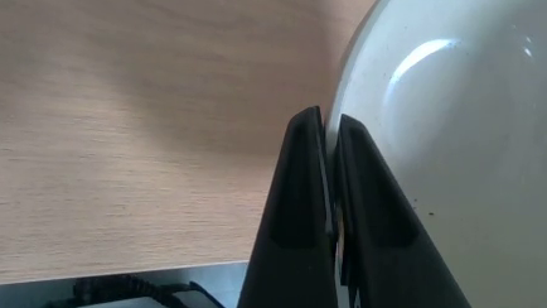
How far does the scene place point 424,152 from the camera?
0.560ft

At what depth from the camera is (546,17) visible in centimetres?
15.0

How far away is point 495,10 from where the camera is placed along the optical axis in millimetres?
150

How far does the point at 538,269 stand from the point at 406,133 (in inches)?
3.04

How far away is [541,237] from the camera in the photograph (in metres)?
0.166

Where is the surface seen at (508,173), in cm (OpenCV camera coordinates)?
(10.5, 0.9, 17.6)

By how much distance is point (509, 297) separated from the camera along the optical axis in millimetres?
156

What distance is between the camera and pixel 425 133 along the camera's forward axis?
170 millimetres

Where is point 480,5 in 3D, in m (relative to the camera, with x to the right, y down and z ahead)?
(0.078, -0.056, 0.147)

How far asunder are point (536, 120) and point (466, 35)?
51 mm

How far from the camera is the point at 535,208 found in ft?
0.560

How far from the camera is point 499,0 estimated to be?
5.76 inches

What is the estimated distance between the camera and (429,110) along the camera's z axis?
6.63 inches

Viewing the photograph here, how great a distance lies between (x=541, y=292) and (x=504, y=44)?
3.94 inches

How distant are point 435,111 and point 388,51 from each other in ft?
0.132

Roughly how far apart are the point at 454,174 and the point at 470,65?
0.047 metres

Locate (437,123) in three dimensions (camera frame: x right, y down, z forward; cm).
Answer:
(7.0, -1.3, 17.1)
